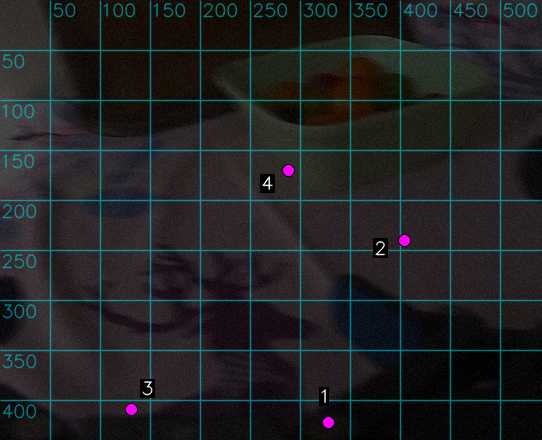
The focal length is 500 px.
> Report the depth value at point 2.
About 27.4 centimeters.
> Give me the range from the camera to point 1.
About 6.7 centimeters.
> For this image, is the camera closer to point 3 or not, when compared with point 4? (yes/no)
Yes.
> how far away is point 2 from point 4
About 10.8 centimeters.
